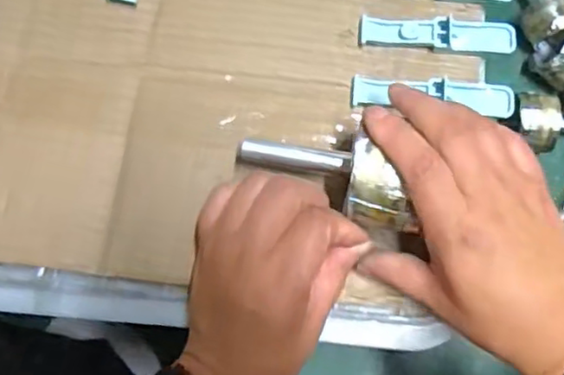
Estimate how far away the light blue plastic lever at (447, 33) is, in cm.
40.3
